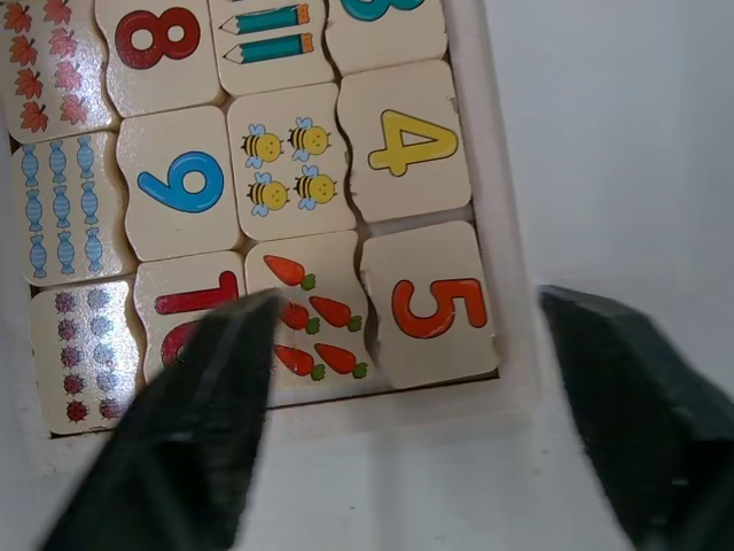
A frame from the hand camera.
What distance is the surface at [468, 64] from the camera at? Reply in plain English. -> The camera sees the surface at [468, 64] at a depth of 107 mm.
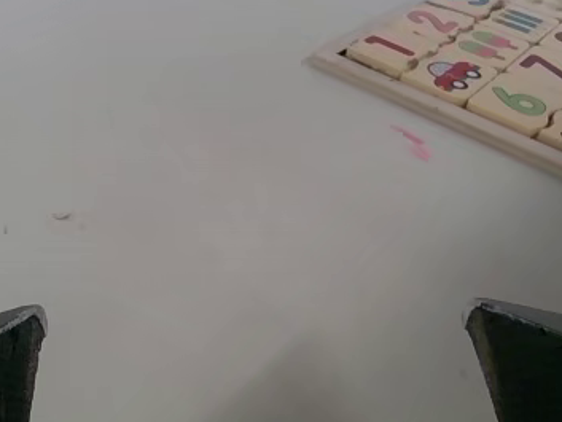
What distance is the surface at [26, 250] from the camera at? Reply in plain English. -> The camera sees the surface at [26, 250] at a depth of 165 mm.
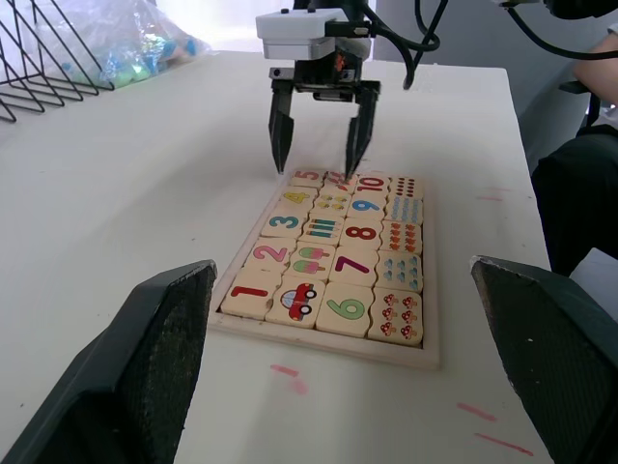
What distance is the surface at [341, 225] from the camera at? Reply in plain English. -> The camera sees the surface at [341, 225] at a depth of 282 mm.
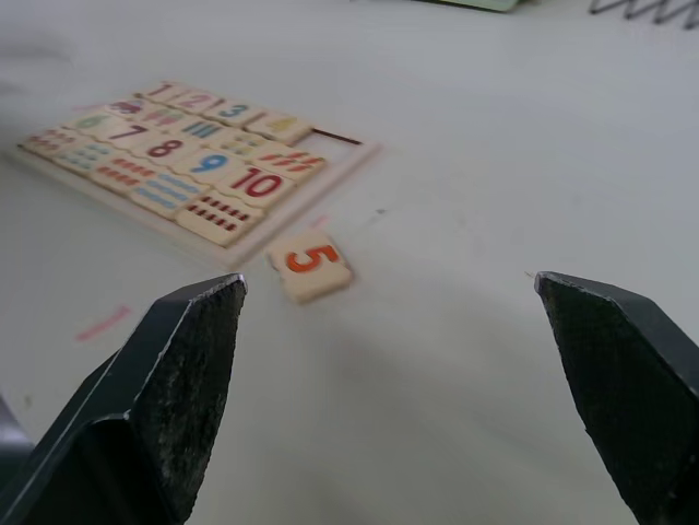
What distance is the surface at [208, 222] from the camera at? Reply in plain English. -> The camera sees the surface at [208, 222] at a depth of 201 mm.
